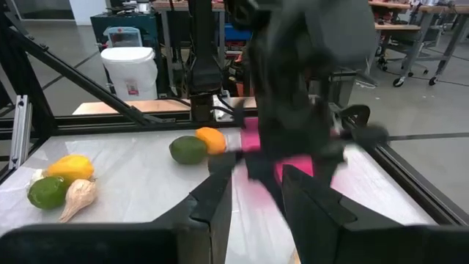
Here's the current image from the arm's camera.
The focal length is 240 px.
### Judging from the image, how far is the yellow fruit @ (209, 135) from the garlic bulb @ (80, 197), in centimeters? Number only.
23.9

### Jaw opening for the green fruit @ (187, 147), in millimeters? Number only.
72

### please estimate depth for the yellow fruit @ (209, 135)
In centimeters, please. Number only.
48.2

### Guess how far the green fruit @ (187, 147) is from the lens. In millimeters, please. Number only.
458

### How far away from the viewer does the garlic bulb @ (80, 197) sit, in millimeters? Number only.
360

